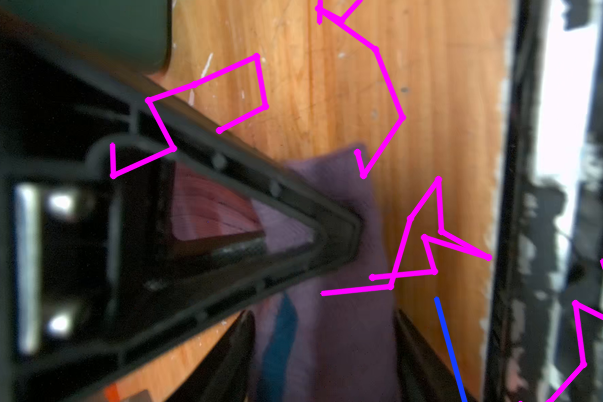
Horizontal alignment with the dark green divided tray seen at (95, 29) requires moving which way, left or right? The dark green divided tray seen at (95, 29)? left.
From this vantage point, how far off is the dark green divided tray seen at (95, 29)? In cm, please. Looks like 12.3 centimeters.
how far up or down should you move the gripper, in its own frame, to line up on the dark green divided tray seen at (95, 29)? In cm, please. Should be 10.5 centimeters up.
